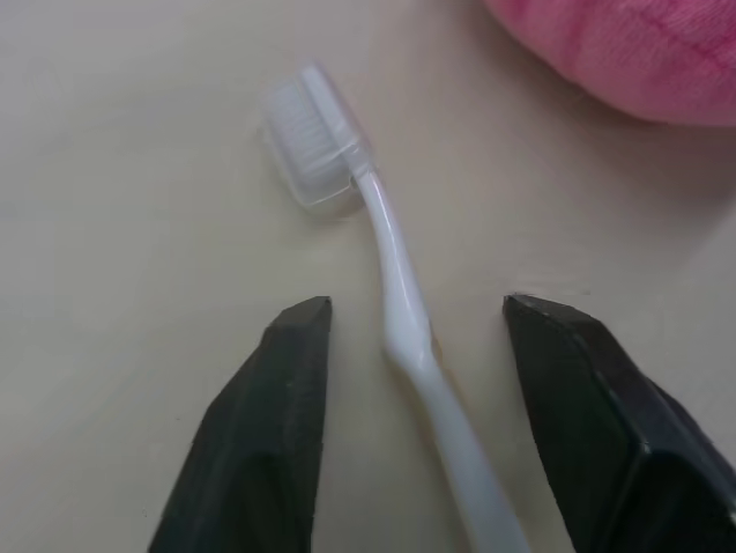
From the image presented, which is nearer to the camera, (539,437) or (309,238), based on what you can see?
(539,437)

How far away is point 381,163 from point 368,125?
0.01 metres

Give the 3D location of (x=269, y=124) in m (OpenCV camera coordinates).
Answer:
(-0.025, -0.039, 0.117)

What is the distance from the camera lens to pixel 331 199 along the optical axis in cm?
10.9

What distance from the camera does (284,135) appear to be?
11.3 centimetres

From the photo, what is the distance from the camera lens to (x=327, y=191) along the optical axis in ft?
0.35

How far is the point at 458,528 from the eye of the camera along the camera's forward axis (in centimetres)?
8.1

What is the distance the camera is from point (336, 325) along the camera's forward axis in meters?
0.10

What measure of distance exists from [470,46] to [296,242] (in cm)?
7.1

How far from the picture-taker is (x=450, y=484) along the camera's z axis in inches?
3.31

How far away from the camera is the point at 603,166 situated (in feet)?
0.35

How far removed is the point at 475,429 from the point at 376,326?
1.14 inches

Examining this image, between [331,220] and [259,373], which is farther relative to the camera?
[331,220]

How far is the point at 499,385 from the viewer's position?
0.09 m

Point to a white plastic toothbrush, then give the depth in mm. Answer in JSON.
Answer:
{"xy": [380, 246], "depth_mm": 101}

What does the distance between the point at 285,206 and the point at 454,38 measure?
6.5 centimetres

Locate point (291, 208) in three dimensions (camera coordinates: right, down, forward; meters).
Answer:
(-0.019, -0.017, 0.112)
